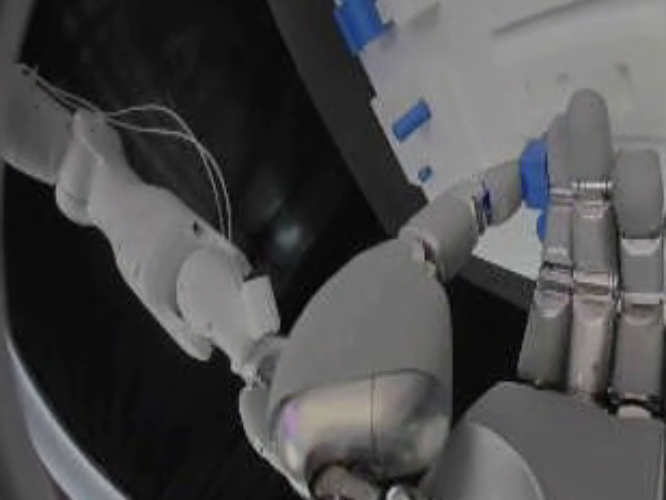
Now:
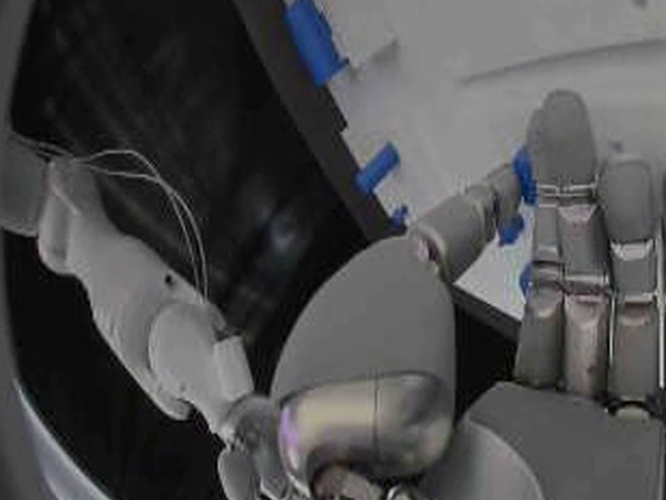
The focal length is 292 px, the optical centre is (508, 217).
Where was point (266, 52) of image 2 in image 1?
[294, 33]
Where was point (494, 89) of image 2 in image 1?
[524, 37]
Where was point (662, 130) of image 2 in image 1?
[656, 54]
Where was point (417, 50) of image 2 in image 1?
[457, 10]
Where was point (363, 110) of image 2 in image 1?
[398, 71]
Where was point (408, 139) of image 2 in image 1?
[441, 94]
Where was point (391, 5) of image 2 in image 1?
out of view
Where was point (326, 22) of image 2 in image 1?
out of view
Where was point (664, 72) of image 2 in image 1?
[656, 11]
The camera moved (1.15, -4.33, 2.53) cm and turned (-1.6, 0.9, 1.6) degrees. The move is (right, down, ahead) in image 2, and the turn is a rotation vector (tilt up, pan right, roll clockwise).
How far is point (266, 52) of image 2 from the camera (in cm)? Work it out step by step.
In image 1: (294, 33)
Lens distortion: too large to triangulate
Depth by eye: about 37.3 cm
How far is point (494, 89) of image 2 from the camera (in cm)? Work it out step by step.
In image 1: (524, 37)
Lens distortion: too large to triangulate
Depth by eye: about 14.2 cm
